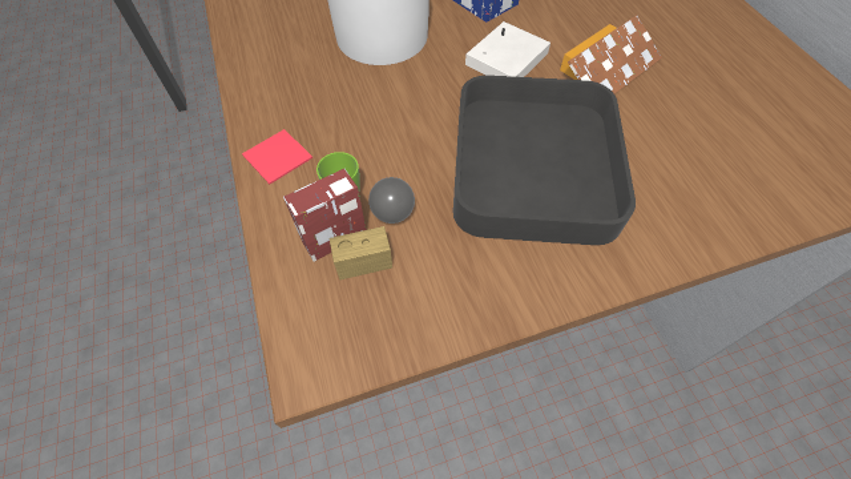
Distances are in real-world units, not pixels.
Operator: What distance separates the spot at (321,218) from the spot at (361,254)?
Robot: Approximately 5.9 centimeters.
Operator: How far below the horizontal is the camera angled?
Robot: Approximately 58°.
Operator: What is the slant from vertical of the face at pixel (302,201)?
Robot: Approximately 90°.
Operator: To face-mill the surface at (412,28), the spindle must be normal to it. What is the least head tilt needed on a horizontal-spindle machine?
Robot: Approximately 2°.
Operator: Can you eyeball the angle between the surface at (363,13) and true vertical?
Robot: Approximately 1°.
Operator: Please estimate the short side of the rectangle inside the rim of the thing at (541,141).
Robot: Approximately 20.3 centimeters.
